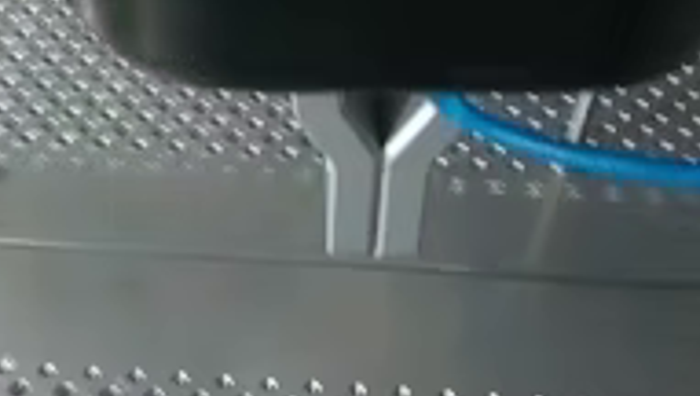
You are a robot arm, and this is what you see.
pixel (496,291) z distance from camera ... 0.540m.
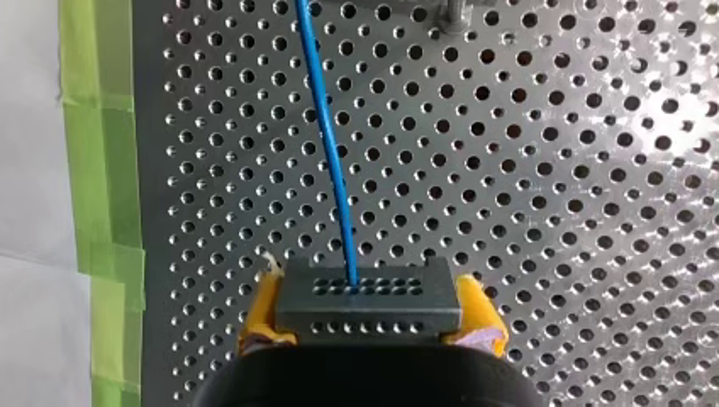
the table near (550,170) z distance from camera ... 0.299m.
